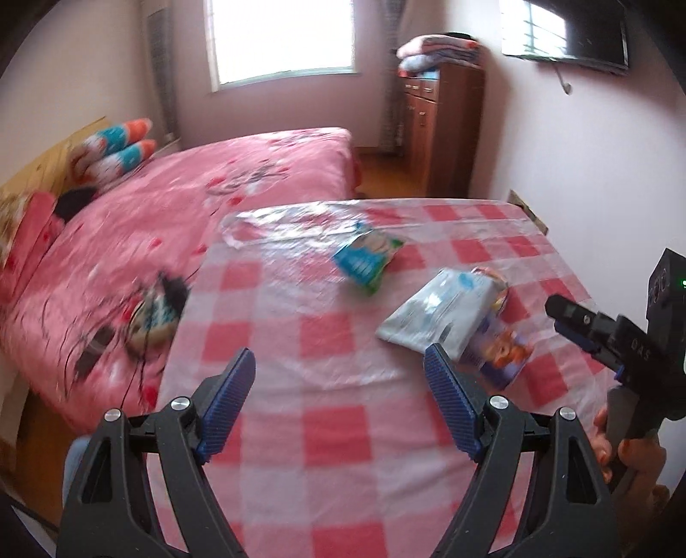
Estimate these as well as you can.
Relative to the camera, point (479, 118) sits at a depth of 1204 mm.
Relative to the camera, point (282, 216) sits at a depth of 453 mm.
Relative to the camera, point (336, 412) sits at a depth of 213 mm.
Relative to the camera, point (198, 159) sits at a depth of 1243 mm.
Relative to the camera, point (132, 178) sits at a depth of 1262 mm.
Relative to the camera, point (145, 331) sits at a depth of 370 mm.
